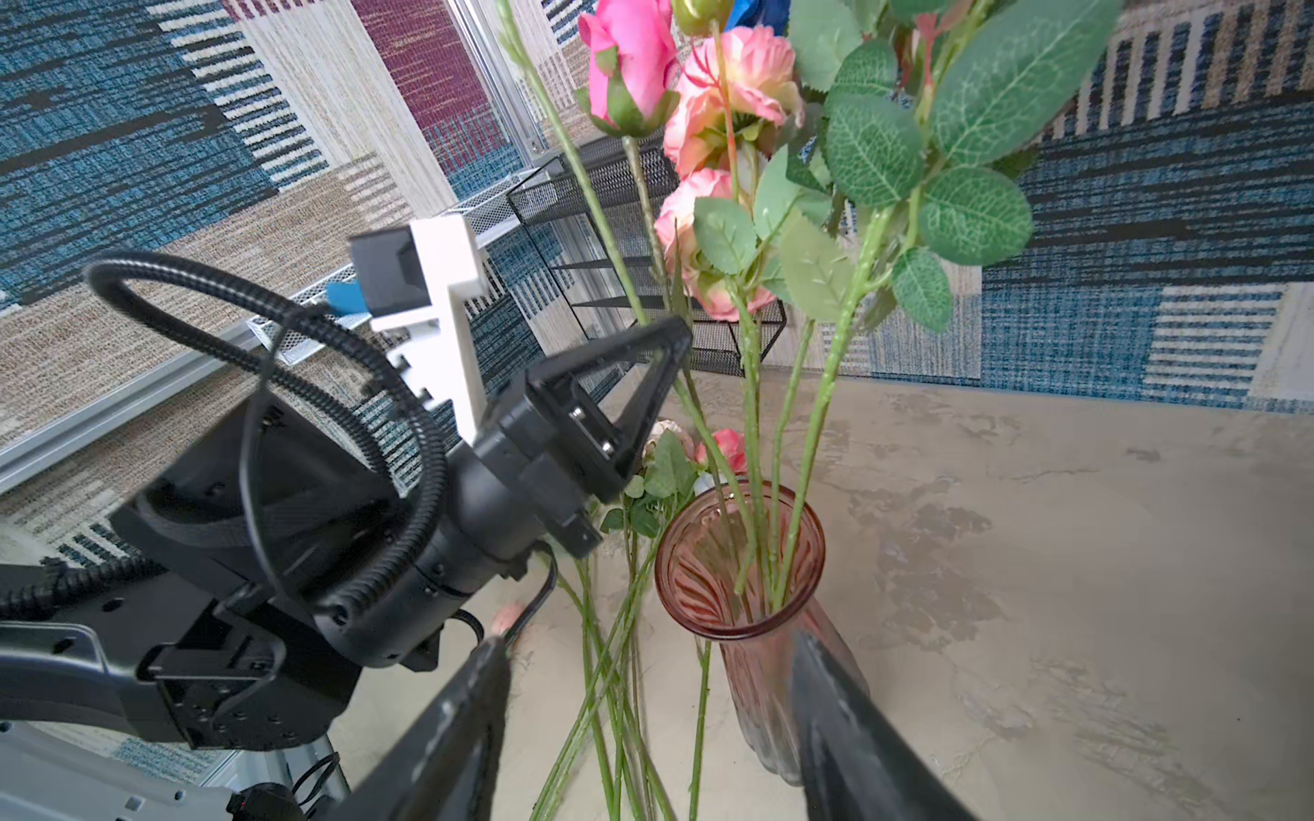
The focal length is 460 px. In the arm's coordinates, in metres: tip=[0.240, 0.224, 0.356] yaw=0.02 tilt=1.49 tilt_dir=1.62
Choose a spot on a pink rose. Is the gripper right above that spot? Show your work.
Pink rose: at (627, 27)
Going straight down, the gripper lands: below the picture
Error right in the picture ~ 0.036 m
Error up in the picture ~ 0.222 m
Picture right, in the arm's axes = (cos(yaw), sin(yaw)) = (cos(0.02), sin(0.02)) = (1.000, 0.020)
Picture up, in the arm's axes = (-sin(yaw), cos(yaw)) = (-0.020, 1.000)
Move = error right * picture right + error up * picture up = 0.036 * (1.000, 0.020) + 0.222 * (-0.020, 1.000) = (0.032, 0.223) m
New position = tip + move = (0.240, 0.224) + (0.032, 0.223) = (0.272, 0.447) m
Distance to move = sqrt(0.032**2 + 0.223**2) = 0.225 m
Lined up (within 0.02 m)? 0.225 >= 0.02, so no
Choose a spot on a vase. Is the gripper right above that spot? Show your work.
Vase: at (700, 554)
Going straight down, the gripper lands: below the picture
Error right in the picture ~ -0.020 m
Error up in the picture ~ 0.150 m
Picture right, in the arm's axes = (cos(yaw), sin(yaw)) = (cos(0.02), sin(0.02)) = (1.000, 0.020)
Picture up, in the arm's axes = (-sin(yaw), cos(yaw)) = (-0.020, 1.000)
Move = error right * picture right + error up * picture up = -0.020 * (1.000, 0.020) + 0.150 * (-0.020, 1.000) = (-0.023, 0.150) m
New position = tip + move = (0.240, 0.224) + (-0.023, 0.150) = (0.217, 0.374) m
Distance to move = sqrt((-0.023)**2 + 0.150**2) = 0.152 m
Lined up (within 0.02 m)? 0.152 >= 0.02, so no
